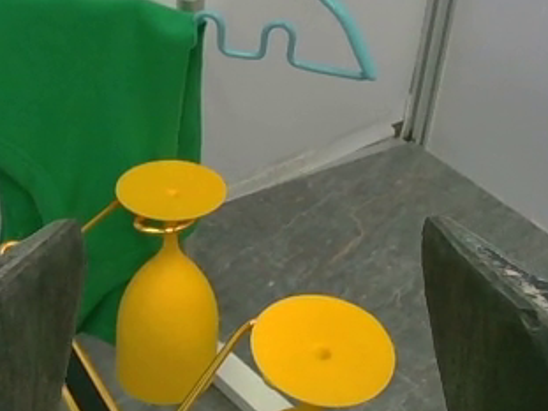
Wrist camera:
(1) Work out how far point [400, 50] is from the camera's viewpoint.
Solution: 1015 mm
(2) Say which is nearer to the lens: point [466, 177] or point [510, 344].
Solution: Point [510, 344]
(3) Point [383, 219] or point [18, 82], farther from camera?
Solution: Point [383, 219]
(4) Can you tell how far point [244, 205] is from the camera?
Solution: 923 mm
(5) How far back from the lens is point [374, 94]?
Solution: 1033 mm
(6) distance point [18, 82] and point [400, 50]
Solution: 673 mm
